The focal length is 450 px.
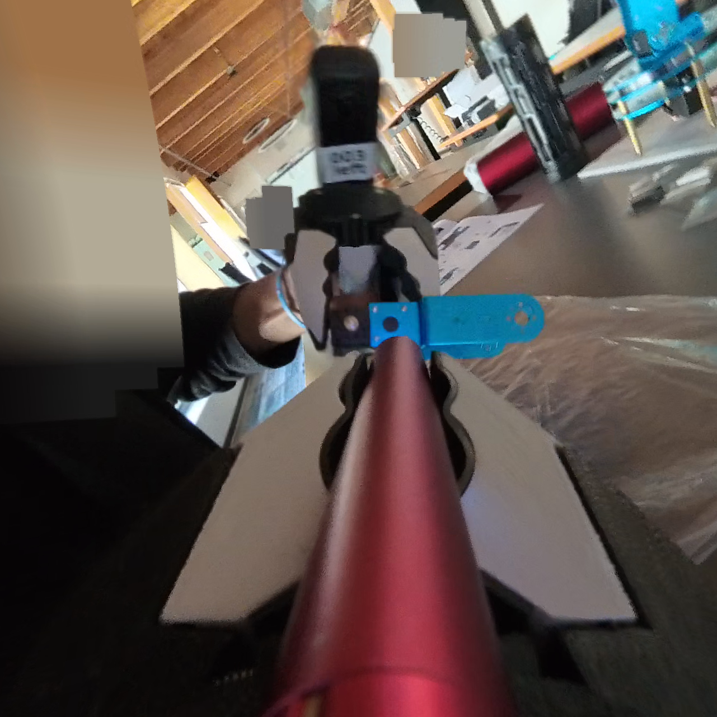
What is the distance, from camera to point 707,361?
202 mm

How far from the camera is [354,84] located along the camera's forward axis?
28.7 centimetres

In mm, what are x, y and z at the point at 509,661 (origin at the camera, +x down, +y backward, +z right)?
(39, -51, 19)

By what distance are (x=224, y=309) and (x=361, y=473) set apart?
1.207ft

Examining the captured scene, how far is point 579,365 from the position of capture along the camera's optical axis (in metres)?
0.264

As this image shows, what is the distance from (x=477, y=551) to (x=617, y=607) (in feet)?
0.068

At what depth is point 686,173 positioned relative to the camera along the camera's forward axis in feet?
1.223

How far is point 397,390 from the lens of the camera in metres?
0.103

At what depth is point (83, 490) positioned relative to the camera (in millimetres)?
252

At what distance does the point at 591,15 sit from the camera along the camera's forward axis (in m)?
3.024

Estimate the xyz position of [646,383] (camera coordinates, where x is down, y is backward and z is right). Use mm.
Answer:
(15, -216, 148)

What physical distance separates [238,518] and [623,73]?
1.897 ft

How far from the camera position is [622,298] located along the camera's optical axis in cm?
29.1

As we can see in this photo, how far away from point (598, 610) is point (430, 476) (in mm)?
31

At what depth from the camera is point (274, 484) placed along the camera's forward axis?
3.33 inches

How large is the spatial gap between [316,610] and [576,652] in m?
0.034

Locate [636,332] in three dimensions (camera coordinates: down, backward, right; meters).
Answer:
(-0.013, -0.253, 0.165)
